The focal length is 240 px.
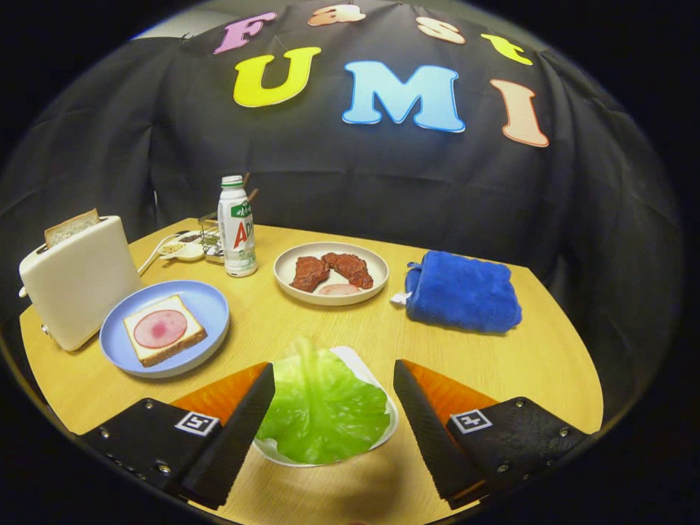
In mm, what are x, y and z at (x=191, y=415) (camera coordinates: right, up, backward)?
(-60, -67, -57)

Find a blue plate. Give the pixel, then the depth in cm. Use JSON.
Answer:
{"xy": [205, 307], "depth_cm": 31.0}

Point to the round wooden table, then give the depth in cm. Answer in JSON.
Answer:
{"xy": [520, 357], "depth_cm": 26.3}

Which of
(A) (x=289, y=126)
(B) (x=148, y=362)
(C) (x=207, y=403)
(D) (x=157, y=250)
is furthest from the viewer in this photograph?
(A) (x=289, y=126)

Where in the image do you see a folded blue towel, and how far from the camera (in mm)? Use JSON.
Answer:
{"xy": [462, 291], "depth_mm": 336}

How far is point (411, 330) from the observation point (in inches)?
12.92

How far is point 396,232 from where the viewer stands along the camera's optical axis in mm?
710

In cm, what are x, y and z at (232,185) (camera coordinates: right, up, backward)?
(-20.0, 15.5, -35.7)

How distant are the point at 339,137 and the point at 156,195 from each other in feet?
2.798

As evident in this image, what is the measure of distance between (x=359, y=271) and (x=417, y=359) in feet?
0.734

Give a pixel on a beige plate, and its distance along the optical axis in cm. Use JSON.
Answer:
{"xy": [374, 271], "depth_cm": 46.5}

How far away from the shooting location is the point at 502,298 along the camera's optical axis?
31.9cm

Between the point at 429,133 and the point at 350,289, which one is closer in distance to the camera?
the point at 350,289

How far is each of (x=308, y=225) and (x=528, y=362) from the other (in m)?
0.700

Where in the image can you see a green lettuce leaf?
(321,409)

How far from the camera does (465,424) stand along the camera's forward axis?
0.059 metres

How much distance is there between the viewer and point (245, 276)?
1.443ft

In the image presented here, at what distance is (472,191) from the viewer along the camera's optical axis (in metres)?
0.605

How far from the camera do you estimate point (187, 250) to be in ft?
1.590

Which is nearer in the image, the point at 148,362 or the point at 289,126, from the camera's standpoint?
the point at 148,362

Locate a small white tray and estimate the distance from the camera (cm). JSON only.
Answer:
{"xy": [353, 361], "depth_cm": 24.4}

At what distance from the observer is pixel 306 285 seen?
1.289ft

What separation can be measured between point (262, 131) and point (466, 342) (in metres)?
0.813
